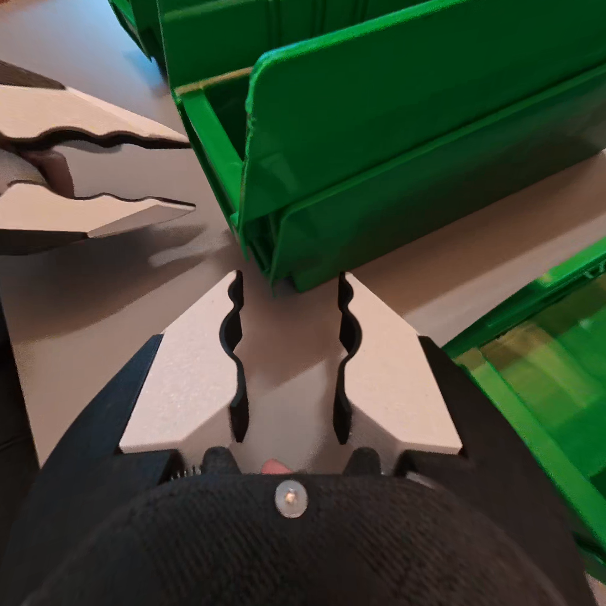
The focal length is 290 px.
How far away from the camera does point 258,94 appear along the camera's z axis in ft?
0.22

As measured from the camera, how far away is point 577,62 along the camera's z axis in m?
0.12

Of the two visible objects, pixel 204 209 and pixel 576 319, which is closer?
pixel 576 319

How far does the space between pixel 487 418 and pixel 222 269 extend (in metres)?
0.19

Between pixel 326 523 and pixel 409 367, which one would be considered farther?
pixel 409 367

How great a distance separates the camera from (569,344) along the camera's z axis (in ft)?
0.59

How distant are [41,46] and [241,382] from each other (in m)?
0.57

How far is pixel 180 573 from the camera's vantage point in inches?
1.63

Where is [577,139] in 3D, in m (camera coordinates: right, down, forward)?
(0.172, -0.104, 0.187)

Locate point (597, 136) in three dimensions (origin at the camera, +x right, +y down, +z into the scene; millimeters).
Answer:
(195, -111, 199)

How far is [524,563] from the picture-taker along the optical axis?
0.153ft

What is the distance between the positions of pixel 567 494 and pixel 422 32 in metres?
0.16

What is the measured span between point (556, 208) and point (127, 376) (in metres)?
0.29

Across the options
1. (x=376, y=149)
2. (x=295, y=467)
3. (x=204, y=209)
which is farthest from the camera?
(x=204, y=209)

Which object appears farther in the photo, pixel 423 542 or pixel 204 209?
pixel 204 209

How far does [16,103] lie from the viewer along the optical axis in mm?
138

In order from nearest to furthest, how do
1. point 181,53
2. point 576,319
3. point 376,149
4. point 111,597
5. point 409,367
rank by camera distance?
point 111,597 < point 409,367 < point 376,149 < point 181,53 < point 576,319

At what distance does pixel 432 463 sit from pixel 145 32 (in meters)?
0.40

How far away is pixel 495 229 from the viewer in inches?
8.45

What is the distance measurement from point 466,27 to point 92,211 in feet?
0.61

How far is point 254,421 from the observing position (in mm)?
176

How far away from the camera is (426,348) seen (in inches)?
3.48

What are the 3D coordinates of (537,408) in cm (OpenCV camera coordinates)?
(13.1, 5.9, 16.9)
